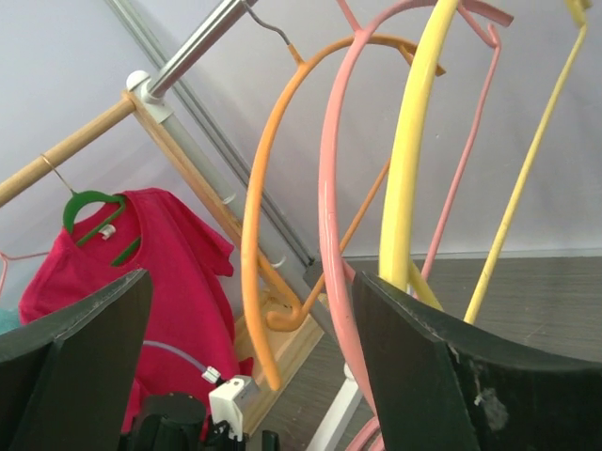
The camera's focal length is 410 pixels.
Tell me how far into the scene pixel (335, 427) sits, measured from the camera. Roughly is fine. Approximately 598 millimeters
Verify: pixel (356, 244) has smaller depth from the camera than pixel (400, 409). True or false? False
How far does pixel (226, 266) sit from pixel (356, 244)? Roughly is fine. Approximately 304 millimeters
Check which of pixel (226, 266) and pixel (67, 278) is farther from the camera. Pixel (226, 266)
Estimate the true distance between pixel (335, 427) and pixel (148, 364). Roughly is fine. Approximately 312 millimeters
